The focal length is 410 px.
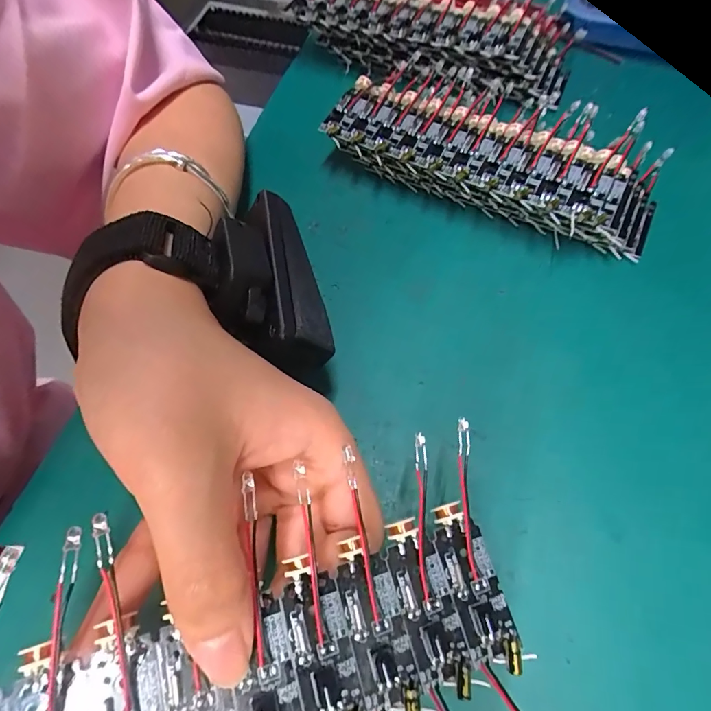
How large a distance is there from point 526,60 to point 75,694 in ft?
1.187

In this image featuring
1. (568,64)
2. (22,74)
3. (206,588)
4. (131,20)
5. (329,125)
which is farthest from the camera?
(568,64)

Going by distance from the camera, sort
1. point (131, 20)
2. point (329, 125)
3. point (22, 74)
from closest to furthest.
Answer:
1. point (22, 74)
2. point (131, 20)
3. point (329, 125)

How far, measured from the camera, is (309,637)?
111 millimetres

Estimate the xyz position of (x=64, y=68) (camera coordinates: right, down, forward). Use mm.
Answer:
(-121, -119, 171)

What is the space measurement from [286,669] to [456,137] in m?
0.245

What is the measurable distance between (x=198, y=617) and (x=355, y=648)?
4.5 centimetres

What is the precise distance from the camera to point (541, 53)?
27.8 cm

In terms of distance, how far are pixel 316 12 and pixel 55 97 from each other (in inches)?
7.23

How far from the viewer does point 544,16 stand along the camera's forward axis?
0.291 meters

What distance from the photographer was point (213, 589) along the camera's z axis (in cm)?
9.2

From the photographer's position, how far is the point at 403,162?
0.735ft

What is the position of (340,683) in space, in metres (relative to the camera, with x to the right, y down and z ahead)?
(-0.004, 0.086, 0.108)

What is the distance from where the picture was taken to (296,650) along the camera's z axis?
109 millimetres

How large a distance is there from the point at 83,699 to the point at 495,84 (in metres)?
0.315

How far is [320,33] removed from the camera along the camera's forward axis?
29.5cm

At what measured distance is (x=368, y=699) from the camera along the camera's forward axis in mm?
108

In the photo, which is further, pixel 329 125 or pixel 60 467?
pixel 329 125

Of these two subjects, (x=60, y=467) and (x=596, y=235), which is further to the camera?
(x=596, y=235)

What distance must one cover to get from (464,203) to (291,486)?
0.192m

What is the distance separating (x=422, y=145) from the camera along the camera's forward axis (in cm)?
22.7

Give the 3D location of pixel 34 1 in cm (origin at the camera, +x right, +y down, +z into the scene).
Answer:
(-12.3, -13.6, 15.8)
